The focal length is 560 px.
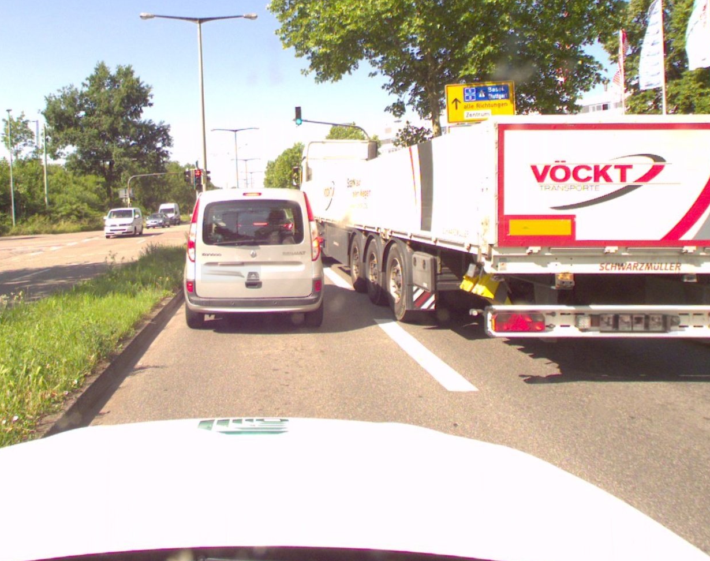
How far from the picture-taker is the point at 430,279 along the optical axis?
253 inches

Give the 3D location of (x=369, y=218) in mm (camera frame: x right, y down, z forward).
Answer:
(170, -950, 8802)

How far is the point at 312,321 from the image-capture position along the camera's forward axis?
23.8 feet

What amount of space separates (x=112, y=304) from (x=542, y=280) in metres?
5.45

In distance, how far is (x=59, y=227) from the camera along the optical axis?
43.9 metres

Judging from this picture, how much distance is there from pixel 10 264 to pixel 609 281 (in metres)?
18.8

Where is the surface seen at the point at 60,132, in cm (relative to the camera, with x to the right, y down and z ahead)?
(-3767, -1841, 6445)

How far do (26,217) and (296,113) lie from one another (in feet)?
102

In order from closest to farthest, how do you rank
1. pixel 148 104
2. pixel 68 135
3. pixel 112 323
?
pixel 112 323 < pixel 68 135 < pixel 148 104

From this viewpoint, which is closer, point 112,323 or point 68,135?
point 112,323

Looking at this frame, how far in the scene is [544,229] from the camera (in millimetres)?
4804

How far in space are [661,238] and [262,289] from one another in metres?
3.90

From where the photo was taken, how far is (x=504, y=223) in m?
4.76

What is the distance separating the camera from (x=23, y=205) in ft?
141

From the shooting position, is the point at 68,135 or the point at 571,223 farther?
the point at 68,135

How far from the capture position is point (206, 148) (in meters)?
24.2

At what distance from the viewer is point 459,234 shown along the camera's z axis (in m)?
5.33

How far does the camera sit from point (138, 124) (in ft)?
223

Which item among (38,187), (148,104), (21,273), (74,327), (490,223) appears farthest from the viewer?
(148,104)

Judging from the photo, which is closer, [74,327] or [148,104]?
[74,327]

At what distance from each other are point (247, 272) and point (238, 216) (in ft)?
6.06

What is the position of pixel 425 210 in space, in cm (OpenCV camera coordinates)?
(70, -75, 624)

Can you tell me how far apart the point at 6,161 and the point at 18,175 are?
5.63ft
